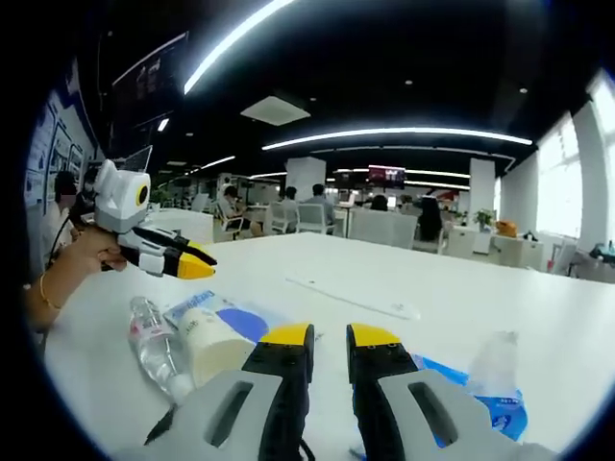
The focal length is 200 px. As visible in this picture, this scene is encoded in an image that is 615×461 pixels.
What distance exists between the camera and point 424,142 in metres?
4.24

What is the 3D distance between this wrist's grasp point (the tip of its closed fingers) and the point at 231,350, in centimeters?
9.2

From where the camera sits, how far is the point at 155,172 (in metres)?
4.13

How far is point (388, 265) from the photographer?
63.6cm

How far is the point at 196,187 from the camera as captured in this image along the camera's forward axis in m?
4.94

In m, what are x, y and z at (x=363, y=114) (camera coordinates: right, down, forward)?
(0.753, -2.367, 3.530)

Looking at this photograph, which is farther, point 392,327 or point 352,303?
point 352,303

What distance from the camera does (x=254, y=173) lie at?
5.07m

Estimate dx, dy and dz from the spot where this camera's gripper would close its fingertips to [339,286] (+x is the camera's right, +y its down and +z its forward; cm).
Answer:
(2.0, 6.6, 32.5)

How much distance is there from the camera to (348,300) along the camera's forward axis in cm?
38.8

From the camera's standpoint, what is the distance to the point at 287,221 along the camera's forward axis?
3729 mm

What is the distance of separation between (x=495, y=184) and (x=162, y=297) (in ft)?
20.06

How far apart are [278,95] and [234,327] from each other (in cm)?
345.9

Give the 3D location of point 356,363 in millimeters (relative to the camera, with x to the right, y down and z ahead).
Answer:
(13, 55, 74)

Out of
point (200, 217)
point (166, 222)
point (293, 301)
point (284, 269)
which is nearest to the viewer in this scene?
point (293, 301)

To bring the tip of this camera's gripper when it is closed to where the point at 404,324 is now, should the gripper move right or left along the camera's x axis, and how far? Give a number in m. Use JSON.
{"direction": "right", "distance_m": 0.119}

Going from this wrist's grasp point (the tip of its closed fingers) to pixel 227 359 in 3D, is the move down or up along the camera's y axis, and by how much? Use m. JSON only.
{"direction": "down", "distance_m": 0.045}

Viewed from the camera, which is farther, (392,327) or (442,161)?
(442,161)

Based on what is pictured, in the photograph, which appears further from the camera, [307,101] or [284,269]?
[307,101]

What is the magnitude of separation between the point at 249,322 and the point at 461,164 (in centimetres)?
589.7

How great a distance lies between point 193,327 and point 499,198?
19.588 ft

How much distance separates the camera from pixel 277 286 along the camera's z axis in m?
0.42

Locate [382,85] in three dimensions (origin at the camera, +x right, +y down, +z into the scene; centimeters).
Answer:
(91.1, -236.2, 254.7)

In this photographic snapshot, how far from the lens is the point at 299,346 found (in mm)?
79

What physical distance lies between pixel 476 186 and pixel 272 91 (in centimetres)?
507.7

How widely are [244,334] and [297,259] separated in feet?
1.38

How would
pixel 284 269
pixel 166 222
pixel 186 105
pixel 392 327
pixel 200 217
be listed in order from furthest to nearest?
pixel 186 105
pixel 200 217
pixel 166 222
pixel 284 269
pixel 392 327
